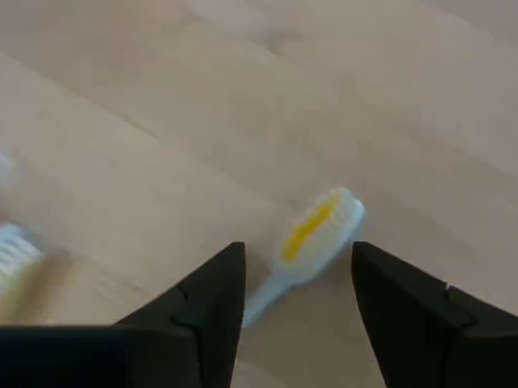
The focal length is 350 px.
Input: Quick check: width of the toothbrush at 322,235 (centimetres)?
Output: 1.4cm.
Input: How long is the toothbrush at 322,235?
A) 1.4cm
B) 5.6cm
C) 2.8cm
Output: B
Input: Find the distance between the toothbrush at 322,235 and the camera.
A) 21.3cm
B) 10.9cm
Output: B
